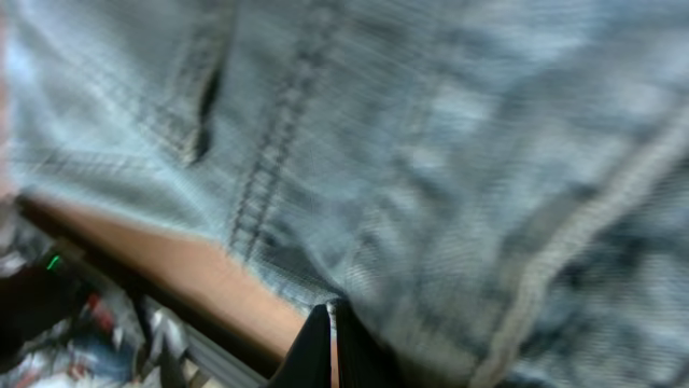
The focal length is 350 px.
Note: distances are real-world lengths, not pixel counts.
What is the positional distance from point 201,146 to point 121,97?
48mm

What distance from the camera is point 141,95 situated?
5.90 inches

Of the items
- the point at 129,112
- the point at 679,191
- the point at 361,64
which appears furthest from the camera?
the point at 129,112

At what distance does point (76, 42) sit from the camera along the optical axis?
0.502ft

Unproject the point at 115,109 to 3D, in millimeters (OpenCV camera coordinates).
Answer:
(-102, -38, 157)

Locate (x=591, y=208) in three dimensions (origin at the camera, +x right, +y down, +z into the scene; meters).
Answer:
(0.062, 0.004, 0.086)

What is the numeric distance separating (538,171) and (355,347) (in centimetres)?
6.3

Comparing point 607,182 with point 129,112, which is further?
point 129,112

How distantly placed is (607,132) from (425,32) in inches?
2.08

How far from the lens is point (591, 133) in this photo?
8.4cm

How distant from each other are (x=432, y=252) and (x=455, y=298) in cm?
1.4

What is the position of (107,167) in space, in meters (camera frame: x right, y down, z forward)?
(-0.113, -0.012, 0.167)

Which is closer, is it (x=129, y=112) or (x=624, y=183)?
(x=624, y=183)

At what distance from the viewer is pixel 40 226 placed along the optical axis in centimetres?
34.7

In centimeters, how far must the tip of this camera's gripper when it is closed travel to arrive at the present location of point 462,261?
3.7

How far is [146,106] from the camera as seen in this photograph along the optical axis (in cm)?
15.0

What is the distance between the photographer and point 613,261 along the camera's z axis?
0.285 feet

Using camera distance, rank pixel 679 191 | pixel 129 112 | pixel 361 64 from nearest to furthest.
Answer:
pixel 679 191 → pixel 361 64 → pixel 129 112

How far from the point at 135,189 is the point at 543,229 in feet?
0.545

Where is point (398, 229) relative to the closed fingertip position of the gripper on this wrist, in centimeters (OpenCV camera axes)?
(1.7, -2.4, 0.7)

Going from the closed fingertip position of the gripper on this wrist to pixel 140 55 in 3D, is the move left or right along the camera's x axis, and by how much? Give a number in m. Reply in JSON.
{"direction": "left", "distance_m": 0.084}

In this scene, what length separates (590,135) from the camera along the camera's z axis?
0.084 meters

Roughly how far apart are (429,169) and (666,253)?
0.194 ft

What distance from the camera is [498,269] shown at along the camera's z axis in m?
0.095

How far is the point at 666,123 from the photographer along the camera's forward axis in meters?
0.079

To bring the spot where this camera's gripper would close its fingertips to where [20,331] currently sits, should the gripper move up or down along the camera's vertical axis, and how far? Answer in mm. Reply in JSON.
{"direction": "down", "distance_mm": 74}
